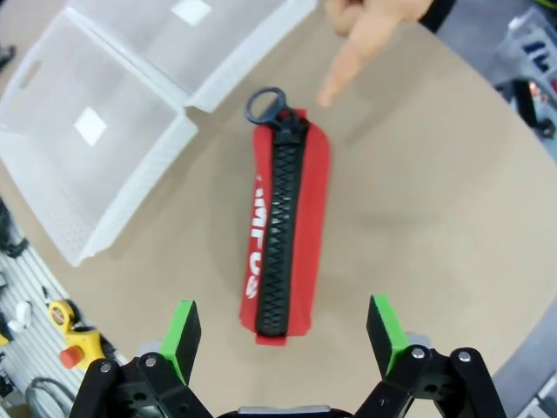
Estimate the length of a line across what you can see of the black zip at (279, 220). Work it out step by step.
Physical size ≈ 19.8 cm
Endpoints: (267, 335), (291, 111)
Apparent size = √((291 − 267)² + (335 − 111)²) = 225 px
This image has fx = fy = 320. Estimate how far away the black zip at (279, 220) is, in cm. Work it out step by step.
Depth = focal length × physical size / apparent size = 320 × 19.8 / 225 = 28.2 cm
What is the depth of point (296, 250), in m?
0.260
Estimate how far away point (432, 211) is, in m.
0.330
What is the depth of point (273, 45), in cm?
34.2
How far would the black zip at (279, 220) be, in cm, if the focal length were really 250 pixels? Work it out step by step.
Depth = focal length × physical size / apparent size = 250 × 19.8 / 225 = 22.0 cm
